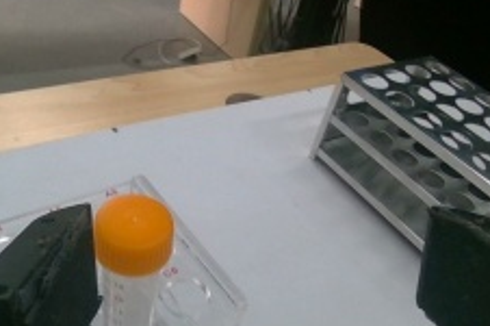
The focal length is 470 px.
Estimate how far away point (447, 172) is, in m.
0.306
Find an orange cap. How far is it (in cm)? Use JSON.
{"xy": [135, 227], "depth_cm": 12.1}
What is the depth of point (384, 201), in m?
0.323
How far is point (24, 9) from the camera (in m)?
1.958
